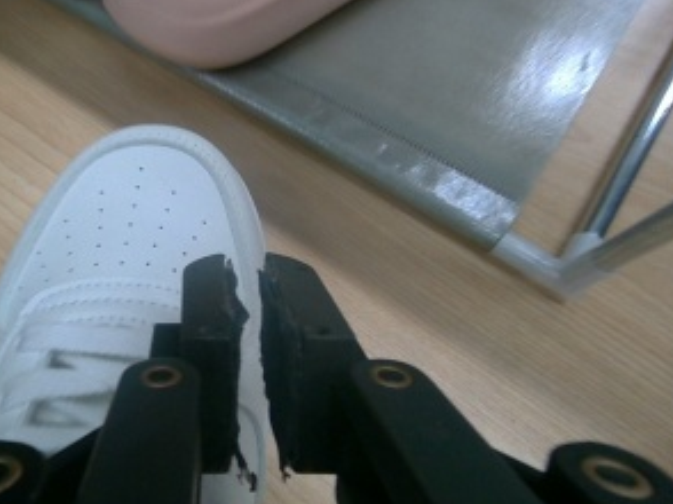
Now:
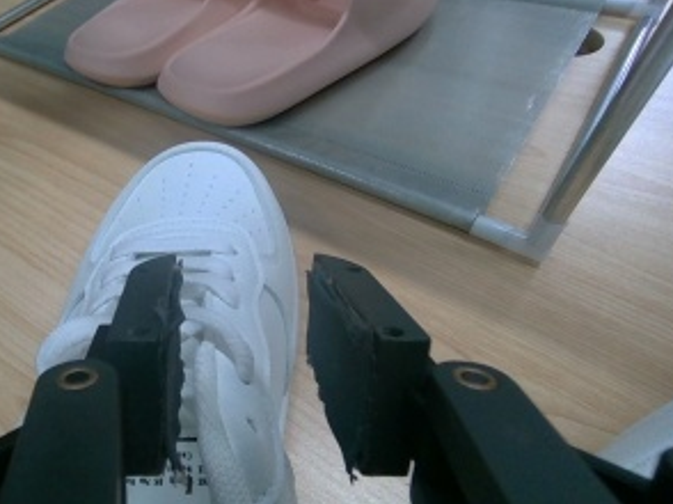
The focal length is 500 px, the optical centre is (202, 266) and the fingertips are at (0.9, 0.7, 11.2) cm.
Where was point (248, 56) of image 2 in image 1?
out of view
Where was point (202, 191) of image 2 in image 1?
[155, 218]
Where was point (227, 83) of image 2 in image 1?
[198, 10]
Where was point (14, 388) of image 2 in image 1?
out of view
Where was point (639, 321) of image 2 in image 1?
[669, 386]
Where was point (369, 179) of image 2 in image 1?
[374, 167]
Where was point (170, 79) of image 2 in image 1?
out of view
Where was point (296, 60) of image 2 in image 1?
out of view
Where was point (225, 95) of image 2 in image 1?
[194, 28]
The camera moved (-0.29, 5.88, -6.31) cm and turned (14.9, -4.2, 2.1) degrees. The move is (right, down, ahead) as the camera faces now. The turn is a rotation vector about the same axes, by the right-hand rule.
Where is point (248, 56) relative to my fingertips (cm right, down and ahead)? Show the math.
In image 1: out of view, so can't triangulate
Estimated depth ≈ 32.3 cm
Right of the camera = (x - centre x) × depth / focal length = (248 - 202) × 32.3 / 500 = 3.0 cm
Down from the camera = (y - centre y) × depth / focal length = (56 - 266) × 32.3 / 500 = -13.6 cm
Offset = (right, down, depth) - fingertips = (3.0, -13.6, 32.3) - (0.9, 0.7, 11.2) = (2.1, -14.3, 21.1) cm
Is that point where the fingertips would close? no
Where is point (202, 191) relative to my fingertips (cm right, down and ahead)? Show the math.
In image 1: (155, 218)
Lens distortion: small
Without the rotation = (155, 218) rotated by (-14.9, 4.2, -2.1) degrees = (192, 350)
Shift in y = 350 - 191 = 159 px
Pixels from centre = 350 - 266 = 84 px
Depth = (focal length × move down - pixels from centre × move ahead) / shift = (500 × 5.88 - 84 × (-6.31)) / 159 = (2940 - (-530.04)) / 159 = 3470.04 / 159 = 21.8 cm
Right of the camera = (x - centre x) × depth / focal length = (202 - 202) × 21.8 / 500 = 0.0 cm
Down from the camera = (y - centre y) × depth / focal length = (191 - 266) × 21.8 / 500 = -3.3 cm
Offset = (right, down, depth) - fingertips = (0.0, -3.3, 21.8) - (0.9, 0.7, 11.2) = (-0.9, -4.0, 10.6) cm
Is that point where the fingertips would close? no
